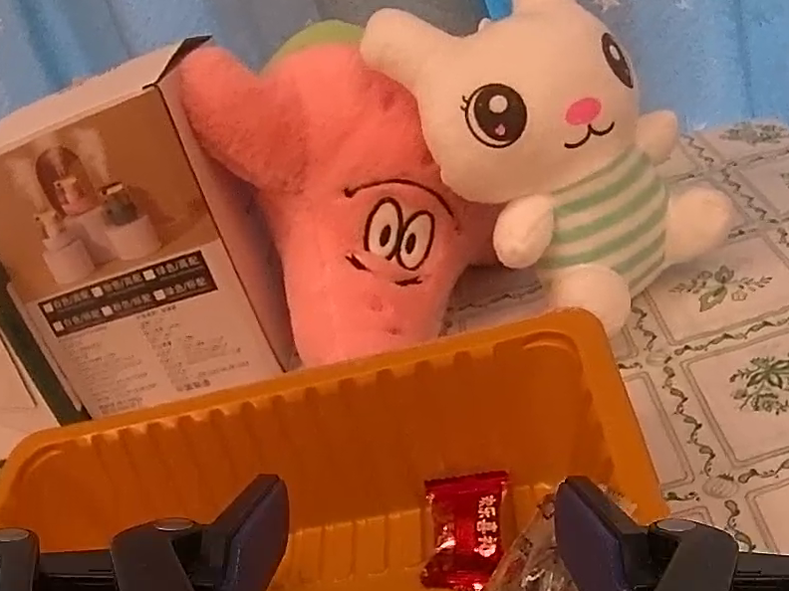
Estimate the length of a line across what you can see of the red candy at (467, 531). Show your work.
Physical size: about 2.6 cm
Edge pixels: (433, 530), (501, 533)
Size in the image = sqrt((501 - 433)^2 + (533 - 530)^2) = 68 px
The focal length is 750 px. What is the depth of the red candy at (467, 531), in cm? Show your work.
Distance = focal length * physical size / size in the image = 750 * 2.6 / 68 = 28.7 cm
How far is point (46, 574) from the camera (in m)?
0.08
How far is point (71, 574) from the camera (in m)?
0.08
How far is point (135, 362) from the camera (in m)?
0.42
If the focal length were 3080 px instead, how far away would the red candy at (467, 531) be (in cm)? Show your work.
Distance = focal length * physical size / size in the image = 3080 * 2.6 / 68 = 117.8 cm
